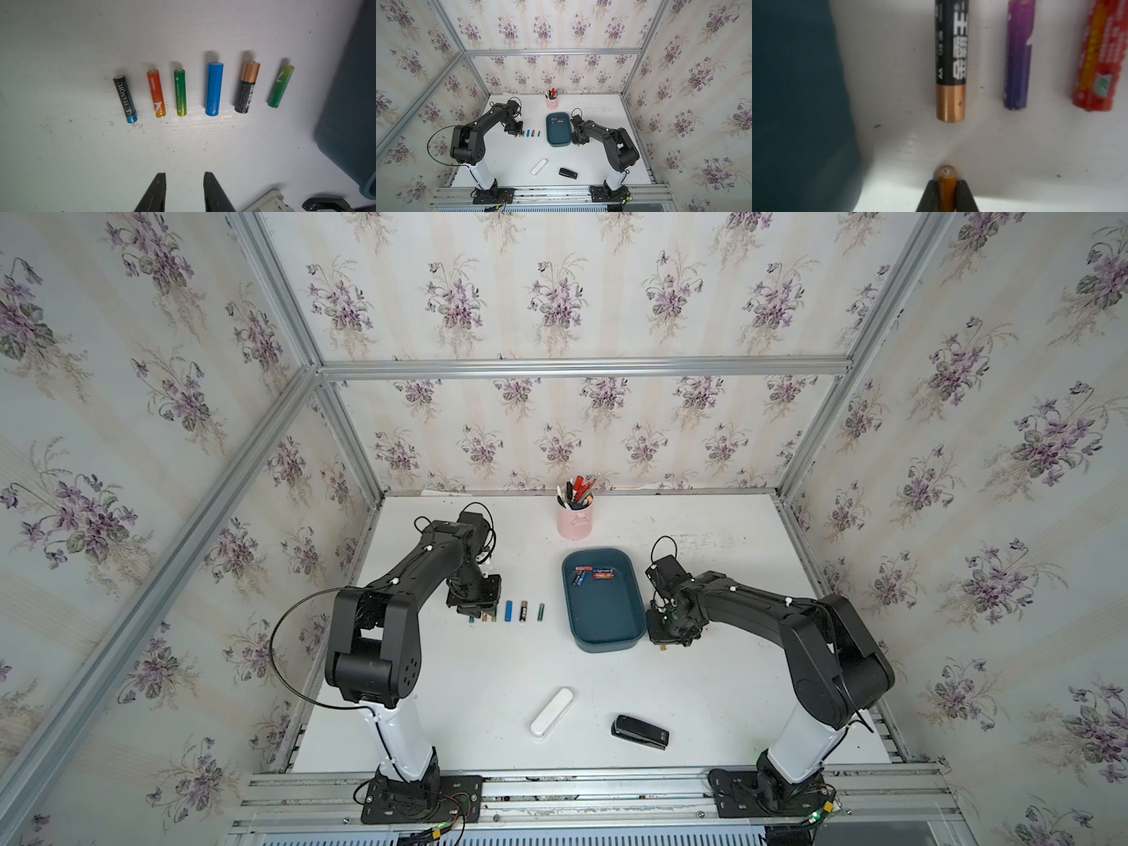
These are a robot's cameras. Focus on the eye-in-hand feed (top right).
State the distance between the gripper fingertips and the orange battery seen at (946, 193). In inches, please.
~0.4 inches
